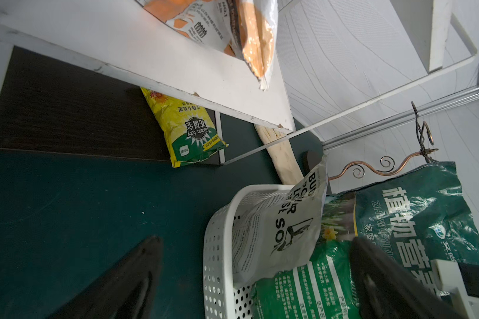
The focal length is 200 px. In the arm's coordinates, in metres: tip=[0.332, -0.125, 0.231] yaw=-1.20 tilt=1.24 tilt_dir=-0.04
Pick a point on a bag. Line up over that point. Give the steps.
Bag: at (193, 141)
Where the gripper would land: (104, 265)
Gap right in the image ≈ 0.050 m
Gap up in the image ≈ 0.153 m
Image right, in the arm's axes = (cos(yaw), sin(yaw)) = (cos(-1.20), sin(-1.20)) = (0.362, -0.932)
Image up, in the arm's axes = (-sin(yaw), cos(yaw)) = (0.932, 0.362)
Move = gap right · image right + gap up · image up = 0.050 · (0.362, -0.932) + 0.153 · (0.932, 0.362) = (0.161, 0.009) m
Goal = tip + move = (0.332, -0.125) + (0.161, 0.009) = (0.493, -0.116) m
Length of the move = √(0.161² + 0.009²) = 0.161 m
Lined up to begin with (within 0.02 m)? 0.161 ≥ 0.02, so no
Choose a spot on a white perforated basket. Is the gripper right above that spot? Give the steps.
White perforated basket: at (225, 306)
Where the gripper would land: (104, 265)
Gap right in the image ≈ 0.105 m
Gap up in the image ≈ -0.036 m
Image right, in the arm's axes = (cos(yaw), sin(yaw)) = (cos(-1.20), sin(-1.20)) = (0.362, -0.932)
Image up, in the arm's axes = (-sin(yaw), cos(yaw)) = (0.932, 0.362)
Move = gap right · image right + gap up · image up = 0.105 · (0.362, -0.932) + (-0.036) · (0.932, 0.362) = (0.004, -0.111) m
Goal = tip + move = (0.332, -0.125) + (0.004, -0.111) = (0.336, -0.236) m
Length of the move = √(0.004² + (-0.111)²) = 0.111 m
Lined up (within 0.02 m)? 0.111 ≥ 0.02, so no
